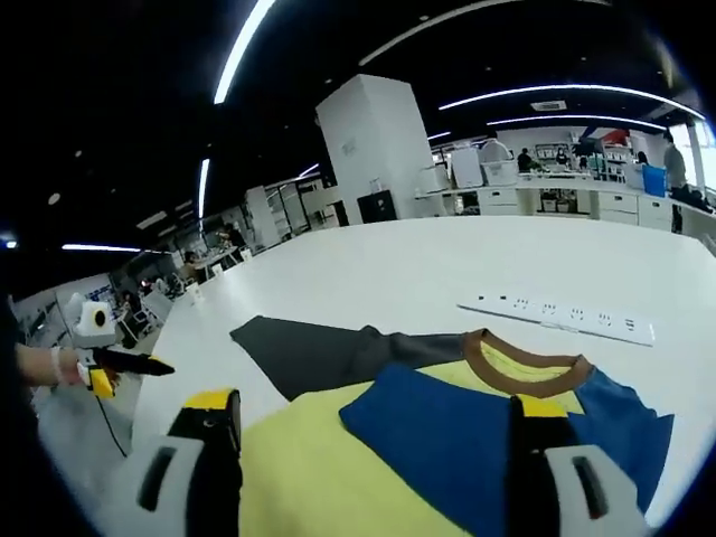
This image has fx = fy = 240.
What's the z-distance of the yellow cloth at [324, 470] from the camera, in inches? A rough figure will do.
Roughly 6 in.
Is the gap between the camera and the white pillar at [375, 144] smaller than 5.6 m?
Yes.
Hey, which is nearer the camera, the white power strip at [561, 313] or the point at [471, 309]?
The white power strip at [561, 313].
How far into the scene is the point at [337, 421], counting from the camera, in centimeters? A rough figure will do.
Roughly 19 cm.
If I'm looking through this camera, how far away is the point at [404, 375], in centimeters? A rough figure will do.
Roughly 23 cm.
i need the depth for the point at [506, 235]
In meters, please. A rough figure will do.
Roughly 0.56 m.
